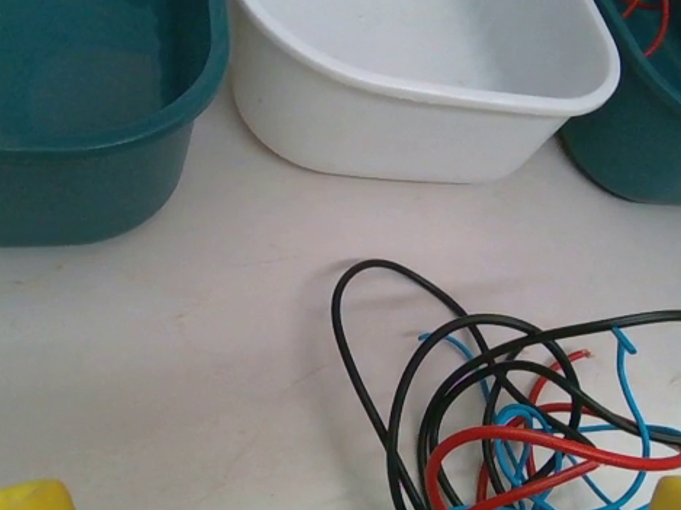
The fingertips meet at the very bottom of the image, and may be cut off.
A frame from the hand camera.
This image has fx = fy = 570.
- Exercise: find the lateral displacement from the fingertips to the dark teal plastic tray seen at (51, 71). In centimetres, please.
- Should be 11.9 centimetres to the left.
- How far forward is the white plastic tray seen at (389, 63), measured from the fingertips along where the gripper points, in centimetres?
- Roughly 24.0 centimetres.
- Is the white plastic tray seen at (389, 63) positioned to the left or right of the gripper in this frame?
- The white plastic tray seen at (389, 63)? right.
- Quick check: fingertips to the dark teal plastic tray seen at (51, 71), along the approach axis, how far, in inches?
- The dark teal plastic tray seen at (51, 71): 6.5 inches.
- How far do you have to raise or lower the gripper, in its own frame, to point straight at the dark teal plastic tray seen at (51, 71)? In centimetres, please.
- In gripper coordinates, the vertical correction needed to align with the dark teal plastic tray seen at (51, 71) is 5.5 centimetres up.
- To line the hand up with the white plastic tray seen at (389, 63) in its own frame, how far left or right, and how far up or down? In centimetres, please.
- Aligning the claw with the white plastic tray seen at (389, 63) in gripper coordinates takes 1.6 centimetres to the right and 5.3 centimetres up.
